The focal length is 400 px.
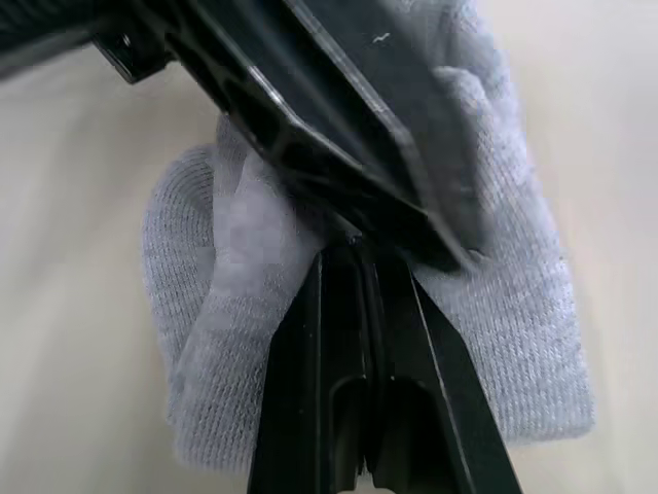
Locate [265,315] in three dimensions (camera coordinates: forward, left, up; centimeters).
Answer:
(7.7, 1.2, -1.4)

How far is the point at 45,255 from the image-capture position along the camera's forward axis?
0.398 feet

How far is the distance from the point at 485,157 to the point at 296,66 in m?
0.039

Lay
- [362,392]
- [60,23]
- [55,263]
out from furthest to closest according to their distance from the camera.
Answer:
1. [55,263]
2. [60,23]
3. [362,392]

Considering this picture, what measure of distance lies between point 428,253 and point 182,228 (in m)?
0.064

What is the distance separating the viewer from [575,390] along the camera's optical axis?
0.071 metres

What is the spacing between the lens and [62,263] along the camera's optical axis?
0.118 metres

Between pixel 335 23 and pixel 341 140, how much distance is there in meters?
0.019

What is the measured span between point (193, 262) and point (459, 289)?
6.3cm

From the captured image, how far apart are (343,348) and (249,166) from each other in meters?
0.051

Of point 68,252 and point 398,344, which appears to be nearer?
point 398,344

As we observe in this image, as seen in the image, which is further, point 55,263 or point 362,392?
point 55,263

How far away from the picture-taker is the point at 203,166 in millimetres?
114

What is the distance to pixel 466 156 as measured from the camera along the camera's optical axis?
76 mm

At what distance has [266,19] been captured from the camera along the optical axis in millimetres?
65

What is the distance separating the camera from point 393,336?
0.203 ft

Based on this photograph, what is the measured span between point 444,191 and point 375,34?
0.098ft

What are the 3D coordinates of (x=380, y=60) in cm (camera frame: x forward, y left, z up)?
(6.8, -0.9, 3.1)

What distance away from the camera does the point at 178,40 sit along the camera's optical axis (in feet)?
0.232

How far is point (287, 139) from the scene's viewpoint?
0.068 meters

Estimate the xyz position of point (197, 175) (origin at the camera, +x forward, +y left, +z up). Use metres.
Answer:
(0.113, 0.037, 0.019)

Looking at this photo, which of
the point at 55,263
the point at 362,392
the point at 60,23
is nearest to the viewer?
the point at 362,392

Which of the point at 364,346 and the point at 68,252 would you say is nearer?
the point at 364,346
